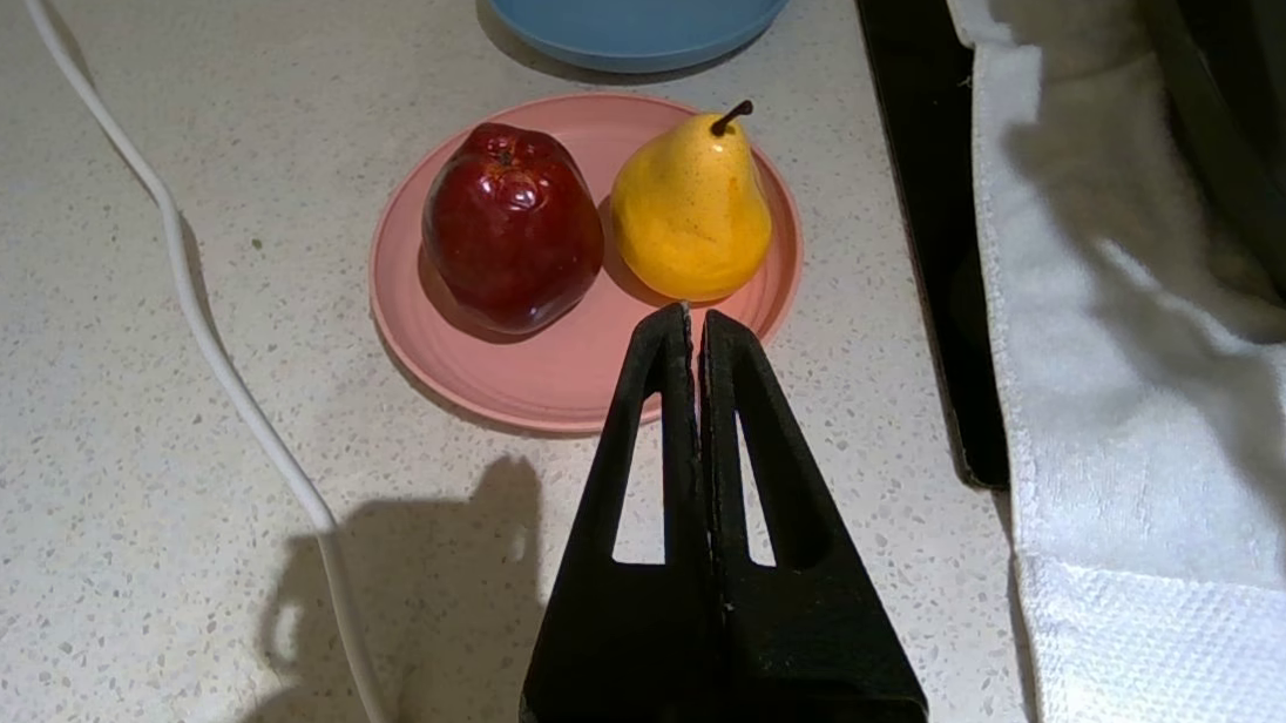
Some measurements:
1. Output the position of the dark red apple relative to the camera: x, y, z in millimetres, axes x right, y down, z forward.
(-36, -50, 281)
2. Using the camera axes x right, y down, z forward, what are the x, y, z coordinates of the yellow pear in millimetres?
(31, -66, 293)
